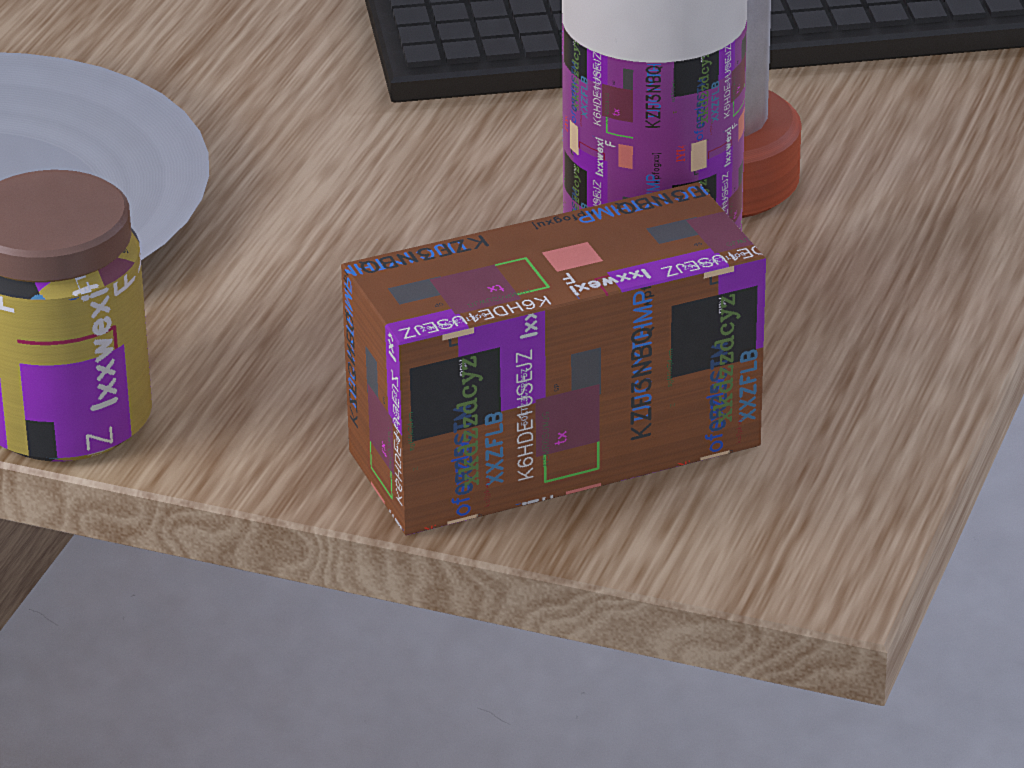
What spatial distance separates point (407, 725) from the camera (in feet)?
8.139

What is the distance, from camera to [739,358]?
1.557 m

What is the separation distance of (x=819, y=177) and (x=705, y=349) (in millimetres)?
240

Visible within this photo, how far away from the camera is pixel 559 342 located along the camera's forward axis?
1.516 m

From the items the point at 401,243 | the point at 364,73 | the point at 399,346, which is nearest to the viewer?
the point at 399,346

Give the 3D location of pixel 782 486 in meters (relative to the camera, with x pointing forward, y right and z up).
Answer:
(1.563, 0.110, -0.042)

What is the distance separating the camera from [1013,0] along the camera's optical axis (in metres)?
1.867

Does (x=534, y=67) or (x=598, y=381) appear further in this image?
(x=534, y=67)

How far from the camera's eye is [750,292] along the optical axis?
5.056 ft

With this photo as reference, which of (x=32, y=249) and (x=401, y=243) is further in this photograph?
(x=401, y=243)

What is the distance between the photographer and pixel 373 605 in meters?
2.587

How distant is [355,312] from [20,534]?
3.547 feet

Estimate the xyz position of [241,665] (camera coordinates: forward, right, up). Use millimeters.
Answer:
(2535, -178, -186)

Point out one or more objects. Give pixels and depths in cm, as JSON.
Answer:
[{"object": "jar", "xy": [70, 317], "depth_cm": 153.9}]

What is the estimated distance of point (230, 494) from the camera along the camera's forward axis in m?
1.563

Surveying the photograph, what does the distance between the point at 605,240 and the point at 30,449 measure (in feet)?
0.825

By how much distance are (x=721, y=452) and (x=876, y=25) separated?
350 millimetres

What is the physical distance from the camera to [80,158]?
177.9 centimetres
